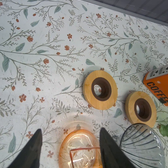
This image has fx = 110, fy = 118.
Left or right: which way must the jaws travel to line up with the carafe located at <79, 146>?
(1) left
(2) right
(2)
In the image, to point at the carafe located at <79, 146>, up or down for the end effector?
(1) down
(2) up
(1)
Would the hand remain short of the carafe located at <79, 146> following a 0.05m forward move along its axis?
(1) Yes
(2) No
(1)
